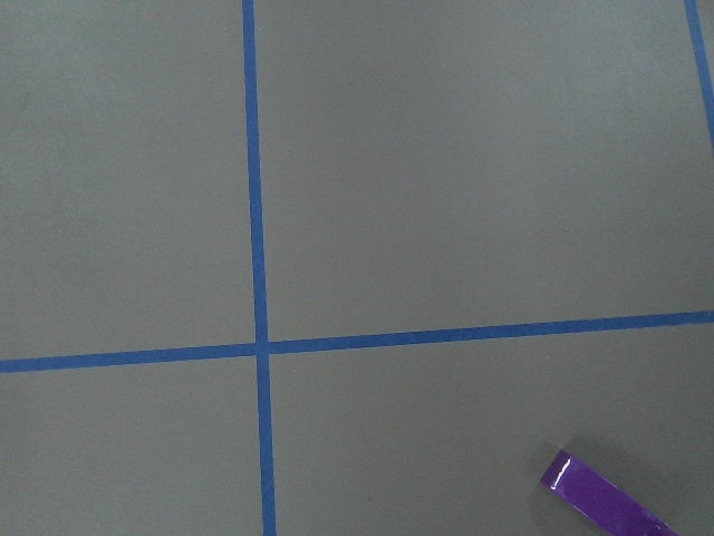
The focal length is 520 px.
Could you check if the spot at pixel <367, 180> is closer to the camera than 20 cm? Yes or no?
No

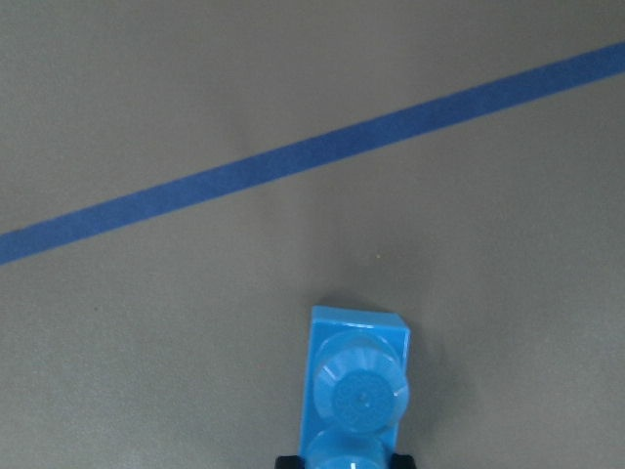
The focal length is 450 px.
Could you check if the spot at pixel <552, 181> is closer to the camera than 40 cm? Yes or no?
Yes

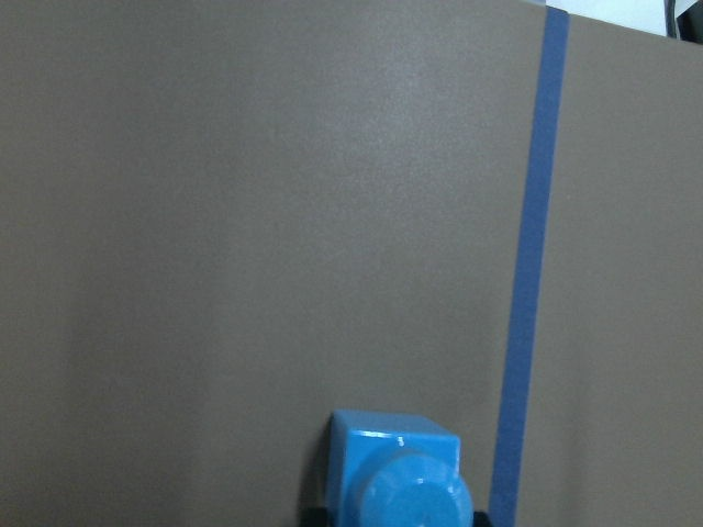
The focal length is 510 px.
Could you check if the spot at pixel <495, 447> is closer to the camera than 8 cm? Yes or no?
No

